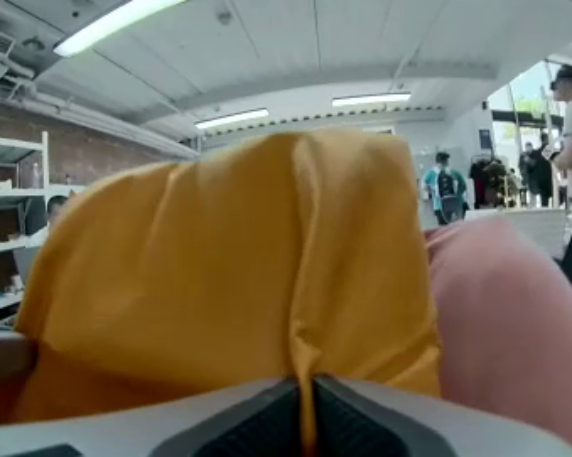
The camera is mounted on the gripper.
So how far away from us is the spot at pixel (365, 19) in this picture? (Unit: meters)

2.14 m.

Which is at a greater distance from the camera, the spot at pixel (127, 88) or the spot at pixel (368, 95)?

The spot at pixel (368, 95).

What is the direct line distance between the spot at pixel (372, 83) and the spot at pixel (127, 88)? (Unit: meters)

3.27 m.

What is the depth value of the spot at pixel (420, 31)? (Unit: meters)

2.23 m.

What's the camera depth reading for the spot at pixel (392, 66)? (Unit: meters)

3.02 m.

Depth of the spot at pixel (193, 80) from the viewer? (Unit: meters)

3.05 m.

Give me the depth of the spot at pixel (372, 83). (Unit: meters)

3.22 m.

Any idea how far the spot at pixel (193, 80) is from the spot at pixel (368, 95)? (Unit: meters)

2.42 m.

